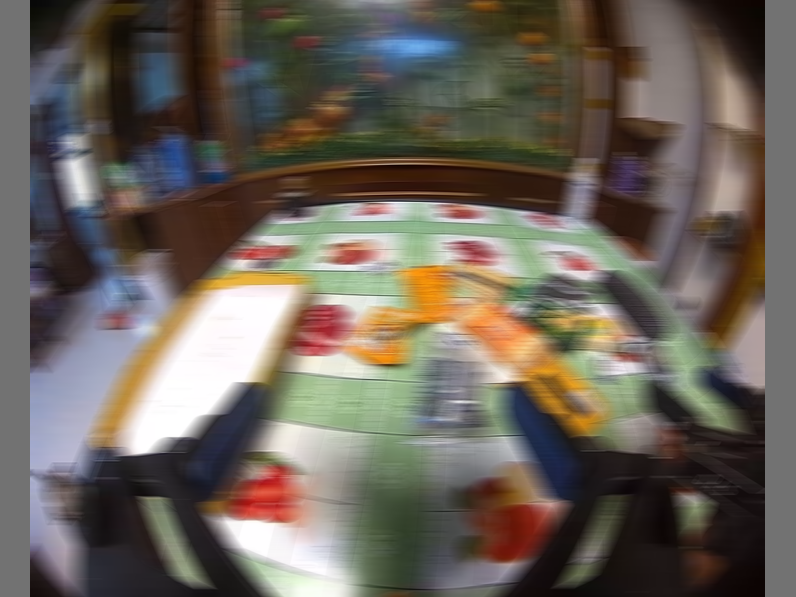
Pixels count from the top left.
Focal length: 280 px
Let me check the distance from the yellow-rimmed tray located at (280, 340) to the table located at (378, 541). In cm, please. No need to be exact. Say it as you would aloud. twenty centimetres
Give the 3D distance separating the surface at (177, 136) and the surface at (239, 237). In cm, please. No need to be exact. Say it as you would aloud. seventy-four centimetres
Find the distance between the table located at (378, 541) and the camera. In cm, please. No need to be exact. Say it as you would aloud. fifteen centimetres
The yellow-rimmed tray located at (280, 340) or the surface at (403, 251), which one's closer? the yellow-rimmed tray located at (280, 340)
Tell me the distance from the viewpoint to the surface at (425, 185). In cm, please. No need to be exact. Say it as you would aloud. one hundred twenty-two centimetres
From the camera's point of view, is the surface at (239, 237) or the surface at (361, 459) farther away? the surface at (239, 237)
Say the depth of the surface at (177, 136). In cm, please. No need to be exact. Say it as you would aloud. one hundred five centimetres
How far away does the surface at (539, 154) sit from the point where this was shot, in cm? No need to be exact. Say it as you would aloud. one hundred ten centimetres
